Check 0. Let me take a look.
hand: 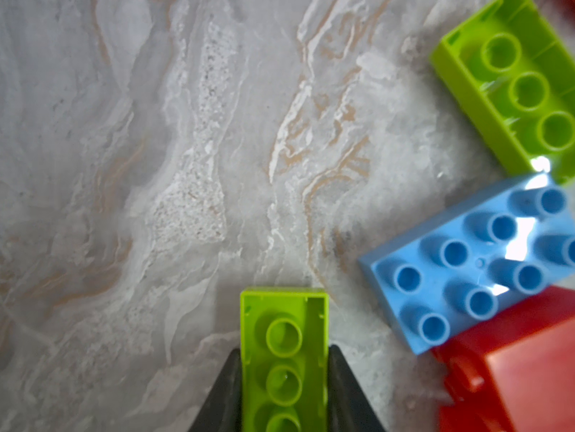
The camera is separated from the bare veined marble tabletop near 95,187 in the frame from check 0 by 10.7 centimeters.
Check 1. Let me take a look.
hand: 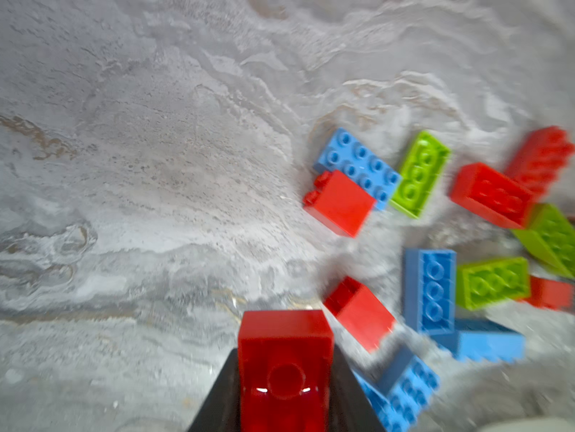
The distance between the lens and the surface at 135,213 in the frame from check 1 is 17.9 centimeters.
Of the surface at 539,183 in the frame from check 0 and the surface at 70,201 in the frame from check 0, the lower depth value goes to the surface at 539,183 in the frame from check 0.
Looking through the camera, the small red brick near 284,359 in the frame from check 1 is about 7.6 centimeters away.
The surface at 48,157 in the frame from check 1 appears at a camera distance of 16.8 centimeters.
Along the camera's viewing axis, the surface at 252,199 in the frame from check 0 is 10.3 centimeters out.
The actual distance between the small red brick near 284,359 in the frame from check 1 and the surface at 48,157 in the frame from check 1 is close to 20.8 centimeters.
